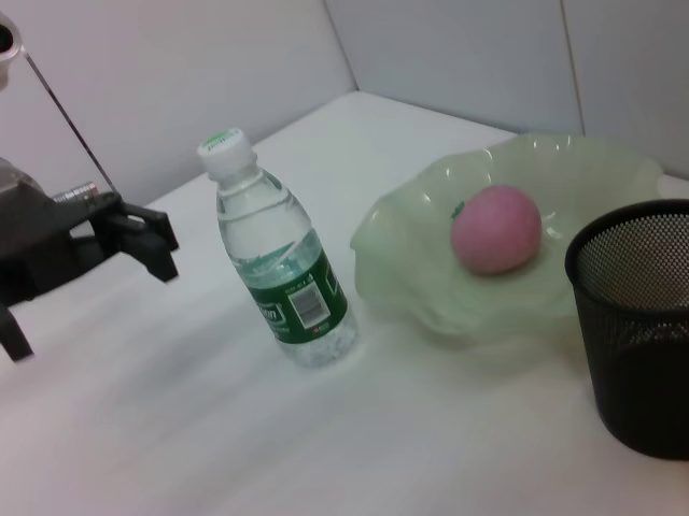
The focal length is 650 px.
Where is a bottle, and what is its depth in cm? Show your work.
Pixel: (277, 270)
Edges: (217, 134), (332, 362)
Apparent size = sqrt((332 - 217)**2 + (362 - 134)**2) = 255 px
Physical size ~ 17.9 cm
Depth = focal length * physical size / apparent size = 650 * 17.9 / 255 = 45.6 cm
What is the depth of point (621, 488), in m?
0.324
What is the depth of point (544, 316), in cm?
37.0
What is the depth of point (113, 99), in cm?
81.0
